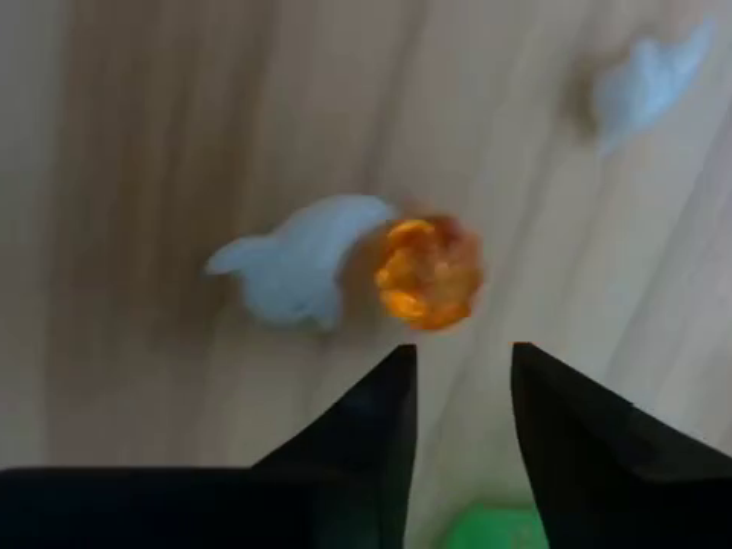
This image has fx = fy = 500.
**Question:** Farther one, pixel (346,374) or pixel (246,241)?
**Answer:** pixel (346,374)

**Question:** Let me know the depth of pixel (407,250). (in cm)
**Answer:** 10.0 centimetres

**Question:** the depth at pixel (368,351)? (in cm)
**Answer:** 11.7 centimetres

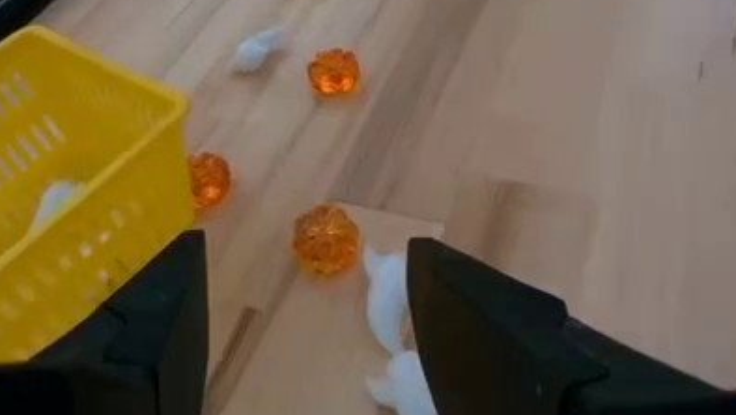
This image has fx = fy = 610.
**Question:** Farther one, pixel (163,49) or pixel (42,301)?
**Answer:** pixel (163,49)

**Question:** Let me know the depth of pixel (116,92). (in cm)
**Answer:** 21.1 centimetres

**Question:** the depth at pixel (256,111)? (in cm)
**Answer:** 26.9 centimetres

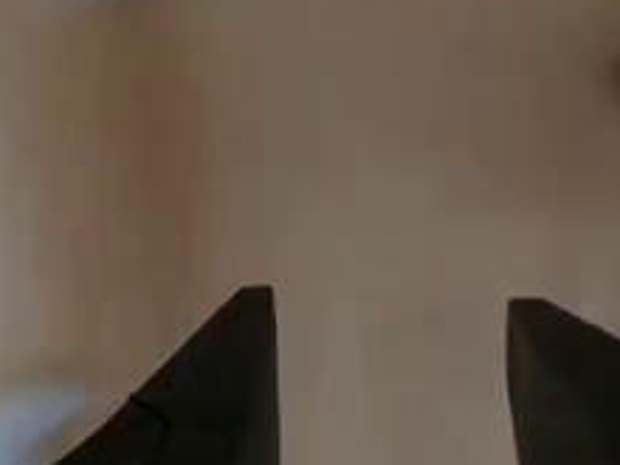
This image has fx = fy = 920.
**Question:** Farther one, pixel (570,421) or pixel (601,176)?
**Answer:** pixel (601,176)

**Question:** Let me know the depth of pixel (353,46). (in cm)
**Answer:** 12.5 centimetres

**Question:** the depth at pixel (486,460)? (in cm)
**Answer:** 14.8 centimetres

